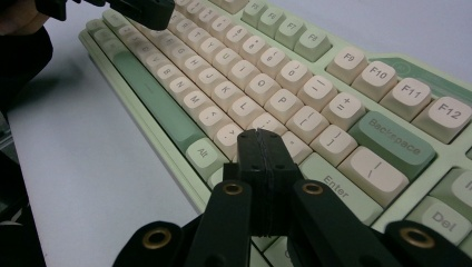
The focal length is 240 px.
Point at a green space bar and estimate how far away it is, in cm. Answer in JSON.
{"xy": [180, 128], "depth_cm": 15.1}
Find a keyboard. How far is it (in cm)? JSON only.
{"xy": [243, 69], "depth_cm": 16.3}
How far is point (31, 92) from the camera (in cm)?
24.0
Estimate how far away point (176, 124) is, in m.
0.153
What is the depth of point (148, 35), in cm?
20.9
